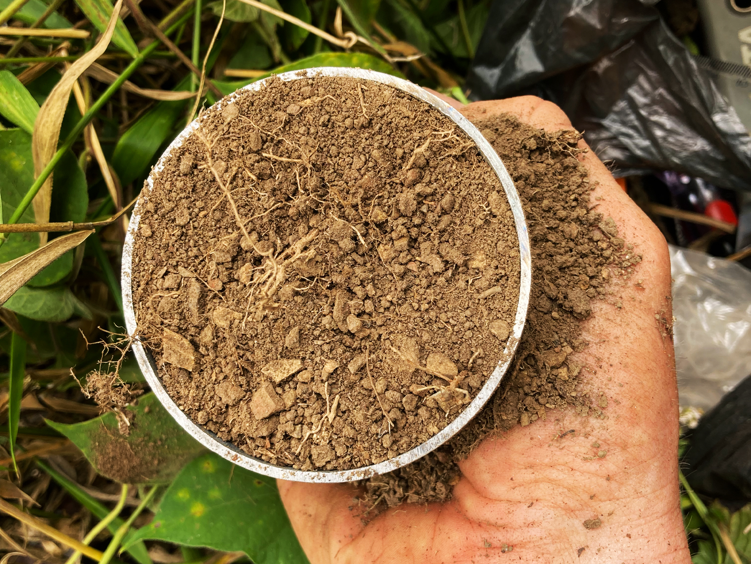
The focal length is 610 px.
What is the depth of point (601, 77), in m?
0.191
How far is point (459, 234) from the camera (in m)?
0.124
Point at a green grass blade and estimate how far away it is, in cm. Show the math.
Location: (15, 389)
Opposite edges: (17, 472), (18, 334)
Apparent span = √((18 - 17)² + (472 - 334)²) = 138 px
Real span ≈ 3.6 cm
Distance = focal length · real span / apparent span = 610 · 3.6 / 138 = 15.9 cm
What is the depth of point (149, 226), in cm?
12.5
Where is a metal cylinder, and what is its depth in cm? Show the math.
Location: (449, 428)
Opposite edges: (206, 446), (485, 139)
Apparent span = √((485 - 206)² + (446 - 139)²) = 415 px
Real span ≈ 8.4 cm
Distance = focal length · real span / apparent span = 610 · 8.4 / 415 = 12.3 cm
